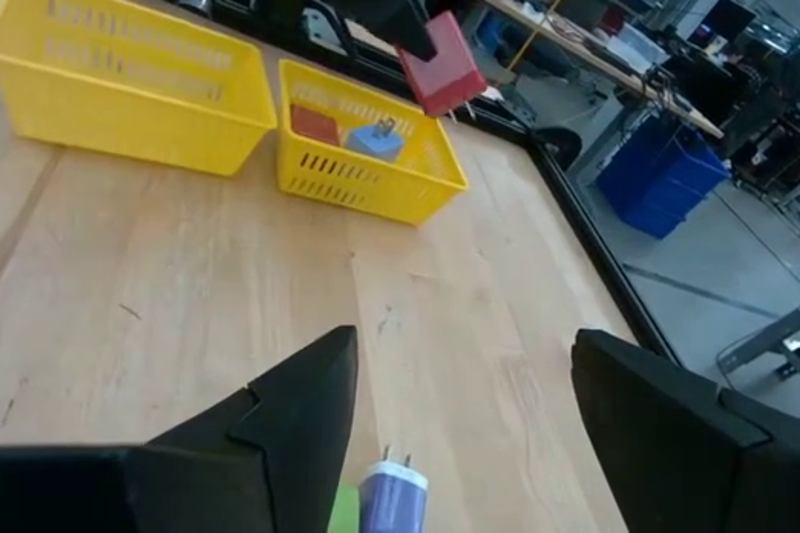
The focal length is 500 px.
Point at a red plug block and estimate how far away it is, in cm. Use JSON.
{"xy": [448, 81], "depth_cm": 34.1}
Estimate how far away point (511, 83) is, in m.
3.315
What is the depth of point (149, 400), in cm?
22.3
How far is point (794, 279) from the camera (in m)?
4.059
